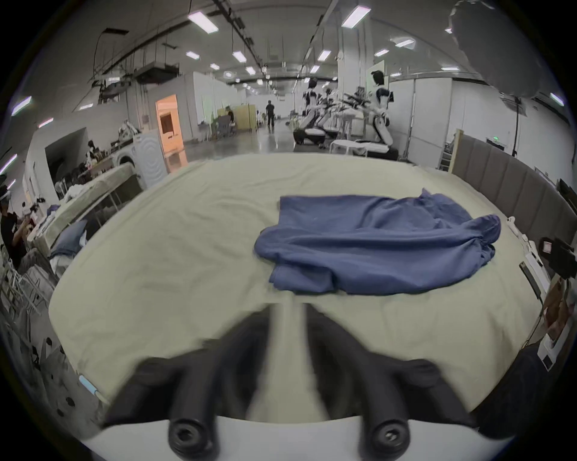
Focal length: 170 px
measured depth of point 394,266	25.5 cm
camera range to point 335,300	21.9 cm
point 163,297 distance to camera	21.5 cm
